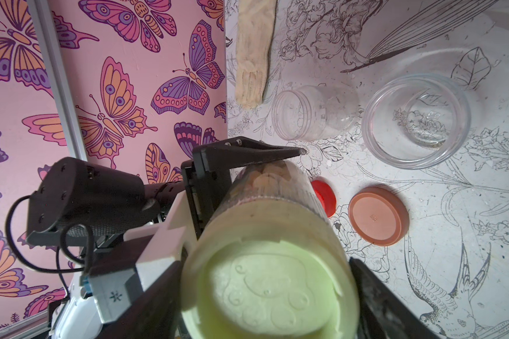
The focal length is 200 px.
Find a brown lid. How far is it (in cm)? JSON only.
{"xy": [378, 215], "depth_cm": 29.8}
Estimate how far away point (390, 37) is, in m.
0.263
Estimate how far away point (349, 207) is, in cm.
33.3
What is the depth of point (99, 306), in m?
0.098
